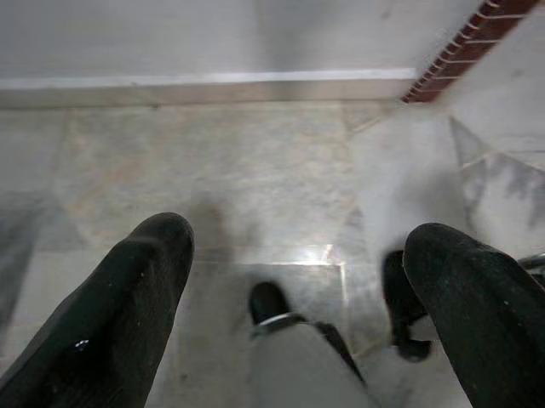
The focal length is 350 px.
How far does the camera sit from point <261, 42>? Use a full sentence.
In this image, the depth of point <261, 42> is roughly 52.7 cm.
For this image, determine the depth of point <182, 227>. Use a full sentence.
The z-distance from the camera to point <182, 227> is 9.6 cm.
Point <520, 289> is how far from point <421, 63>? Use a full sentence.
Measured point to point, point <421, 63> and point <520, 289> are 62.8 cm apart.
Point <520, 289> vs point <421, 63>: is the first one nearer the camera? Yes or no?
Yes
What's the camera's distance to point <194, 155>? Use a full sentence.
The distance between the camera and point <194, 155> comes out to 70.0 cm.
From the camera's point of view, is point <316, 24> or point <335, 83> farther away? Use a full sentence.
In this photo, of point <335, 83> and point <316, 24>, the more distant one is point <335, 83>.
